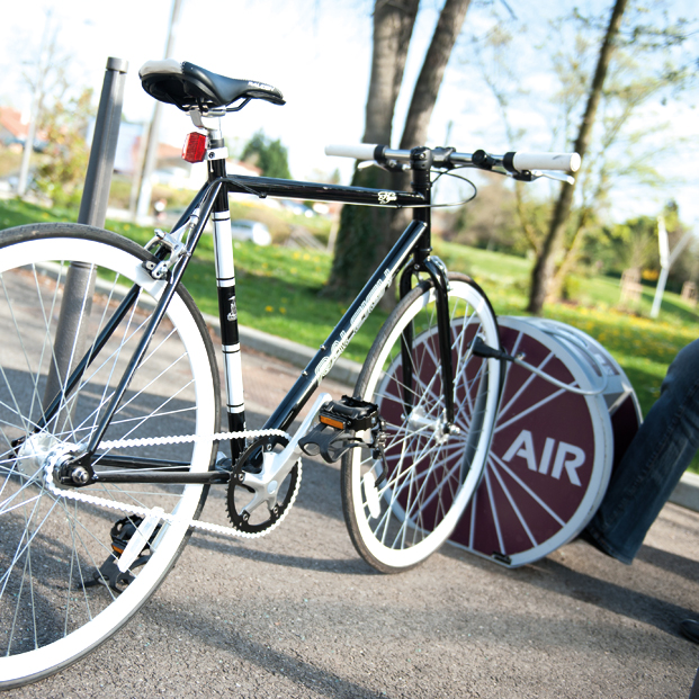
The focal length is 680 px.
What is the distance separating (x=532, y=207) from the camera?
74.6 feet

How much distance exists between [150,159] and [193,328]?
57.3 feet

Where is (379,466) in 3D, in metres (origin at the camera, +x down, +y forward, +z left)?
(0.47, 2.76, -0.12)

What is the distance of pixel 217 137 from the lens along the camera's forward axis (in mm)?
1799

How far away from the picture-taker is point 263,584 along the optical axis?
2291 mm

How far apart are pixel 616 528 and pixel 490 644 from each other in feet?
2.78

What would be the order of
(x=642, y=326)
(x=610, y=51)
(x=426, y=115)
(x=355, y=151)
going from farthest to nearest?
1. (x=642, y=326)
2. (x=610, y=51)
3. (x=426, y=115)
4. (x=355, y=151)

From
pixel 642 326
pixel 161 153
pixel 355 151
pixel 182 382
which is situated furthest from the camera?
pixel 161 153

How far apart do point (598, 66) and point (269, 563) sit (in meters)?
13.0

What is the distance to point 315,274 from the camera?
472 inches

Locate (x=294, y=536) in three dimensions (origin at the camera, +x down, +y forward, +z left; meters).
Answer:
(0.74, 2.71, 0.22)

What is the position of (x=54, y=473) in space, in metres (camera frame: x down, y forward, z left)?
(0.28, 1.56, 0.67)

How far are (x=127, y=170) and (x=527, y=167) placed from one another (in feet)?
78.3

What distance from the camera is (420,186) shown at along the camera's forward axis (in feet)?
8.17

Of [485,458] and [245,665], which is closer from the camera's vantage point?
[245,665]

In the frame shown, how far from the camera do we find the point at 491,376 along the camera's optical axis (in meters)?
2.80

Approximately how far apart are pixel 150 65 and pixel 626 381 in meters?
2.23

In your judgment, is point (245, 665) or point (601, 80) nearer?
point (245, 665)

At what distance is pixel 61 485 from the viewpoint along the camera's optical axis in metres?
1.60

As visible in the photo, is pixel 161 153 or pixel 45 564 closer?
pixel 45 564

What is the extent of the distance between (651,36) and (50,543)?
10551 millimetres

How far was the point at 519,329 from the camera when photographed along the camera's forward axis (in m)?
2.86

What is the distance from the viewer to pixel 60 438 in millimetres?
1759
